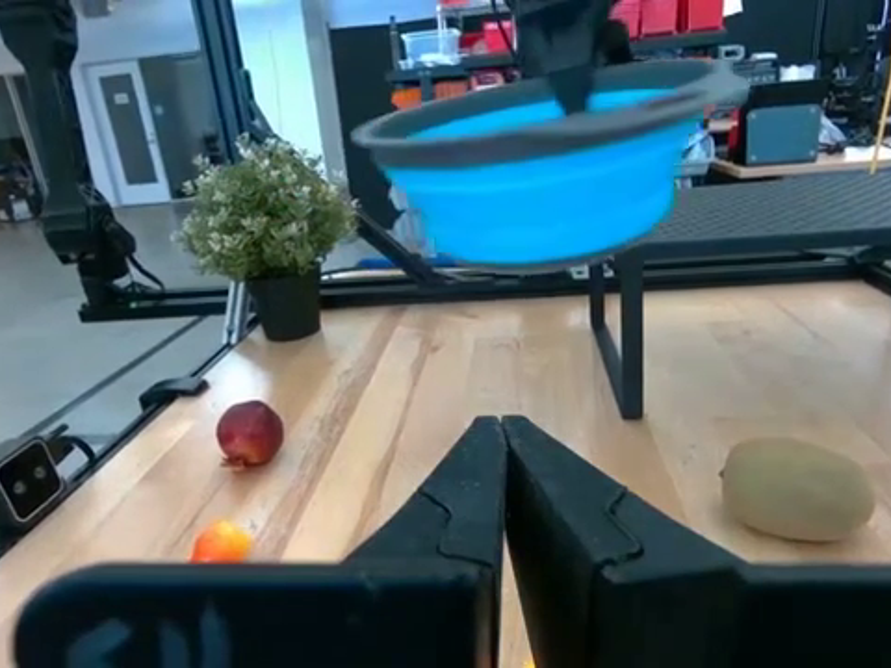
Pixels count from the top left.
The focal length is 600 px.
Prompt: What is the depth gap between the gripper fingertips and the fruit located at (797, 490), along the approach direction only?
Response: Close to 0.166 metres.

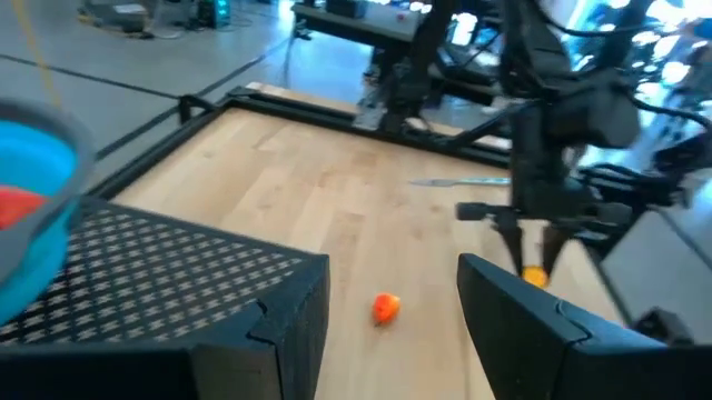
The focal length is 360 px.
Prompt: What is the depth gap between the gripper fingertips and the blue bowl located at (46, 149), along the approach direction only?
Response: Close to 0.141 metres.

